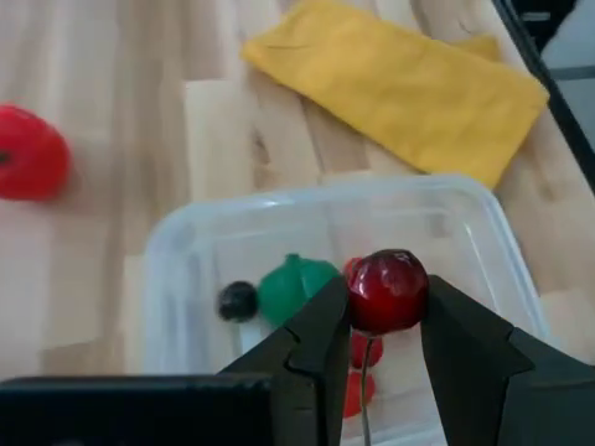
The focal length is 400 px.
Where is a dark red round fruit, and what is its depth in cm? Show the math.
Pixel: (386, 278)
Edges: (383, 250), (392, 331)
Size in the image = √((392 − 383)² + (331 − 250)²) = 81 px
Physical size ≈ 1.9 cm
Distance = focal length × physical size / size in the image = 400 × 1.9 / 81 = 9.4 cm
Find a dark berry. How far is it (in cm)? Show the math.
Pixel: (237, 299)
Edges: (237, 281), (237, 321)
Size in the image = 321 − 281 = 40 px
Physical size ≈ 2.3 cm
Distance = focal length × physical size / size in the image = 400 × 2.3 / 40 = 23.0 cm
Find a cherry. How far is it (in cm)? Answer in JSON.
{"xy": [353, 409], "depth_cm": 22.6}
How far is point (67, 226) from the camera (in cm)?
25.7
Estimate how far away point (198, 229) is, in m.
0.182
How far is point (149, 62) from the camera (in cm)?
32.3
